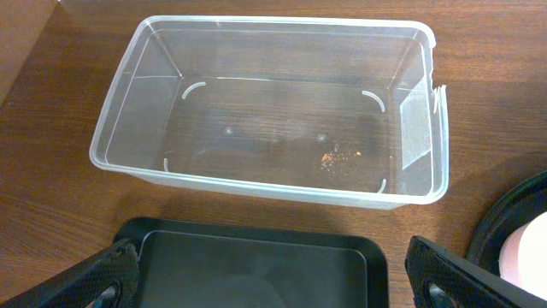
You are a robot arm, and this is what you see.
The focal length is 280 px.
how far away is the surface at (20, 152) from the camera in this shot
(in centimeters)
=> 38.4 centimeters
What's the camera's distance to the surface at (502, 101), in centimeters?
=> 34.2 centimeters
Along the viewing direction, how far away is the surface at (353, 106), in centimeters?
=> 35.7 centimeters
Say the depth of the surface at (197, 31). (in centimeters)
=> 32.2 centimeters
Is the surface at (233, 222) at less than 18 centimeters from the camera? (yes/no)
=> No
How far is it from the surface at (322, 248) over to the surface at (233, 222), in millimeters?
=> 103 millimeters
